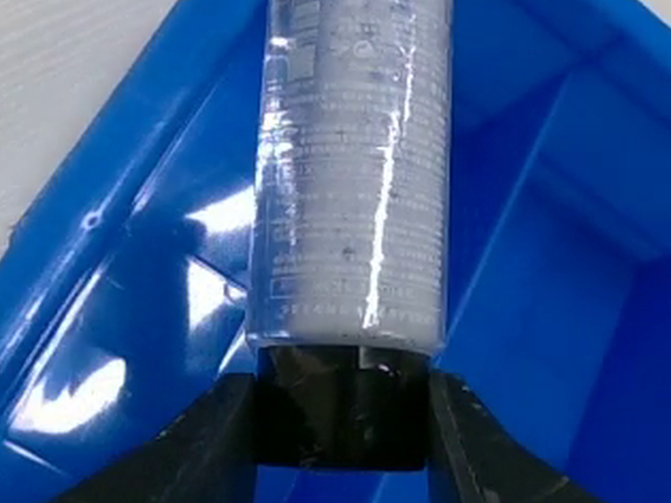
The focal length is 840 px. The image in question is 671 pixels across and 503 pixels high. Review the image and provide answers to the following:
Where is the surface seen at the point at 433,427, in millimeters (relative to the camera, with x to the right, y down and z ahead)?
(14, 26, 120)

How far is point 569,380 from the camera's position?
0.275 m

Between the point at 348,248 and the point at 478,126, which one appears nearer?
the point at 348,248

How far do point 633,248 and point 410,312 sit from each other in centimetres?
18.3

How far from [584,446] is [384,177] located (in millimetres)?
170

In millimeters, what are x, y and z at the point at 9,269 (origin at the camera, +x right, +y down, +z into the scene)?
(-55, 3, 143)

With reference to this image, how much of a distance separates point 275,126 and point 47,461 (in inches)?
4.74

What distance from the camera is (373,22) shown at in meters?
0.135

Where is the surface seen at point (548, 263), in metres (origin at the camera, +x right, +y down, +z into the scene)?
(0.073, 0.004, 0.281)

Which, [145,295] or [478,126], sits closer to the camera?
[145,295]

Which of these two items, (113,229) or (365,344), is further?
(113,229)

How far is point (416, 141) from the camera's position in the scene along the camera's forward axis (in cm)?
13.3

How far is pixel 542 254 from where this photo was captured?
0.281 meters

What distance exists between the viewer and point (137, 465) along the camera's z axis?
3.94 inches

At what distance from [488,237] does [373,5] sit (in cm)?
9.0

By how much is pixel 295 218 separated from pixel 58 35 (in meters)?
0.143

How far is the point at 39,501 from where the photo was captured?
0.681 feet

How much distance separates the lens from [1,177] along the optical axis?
0.226m

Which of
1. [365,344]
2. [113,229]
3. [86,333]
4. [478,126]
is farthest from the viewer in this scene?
[478,126]

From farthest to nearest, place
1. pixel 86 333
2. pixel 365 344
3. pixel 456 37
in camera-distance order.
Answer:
pixel 456 37, pixel 86 333, pixel 365 344

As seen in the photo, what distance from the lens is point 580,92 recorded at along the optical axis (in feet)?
0.767

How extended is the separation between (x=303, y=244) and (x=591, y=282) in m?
0.184

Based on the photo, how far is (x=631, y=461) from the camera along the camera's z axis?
24.0 centimetres
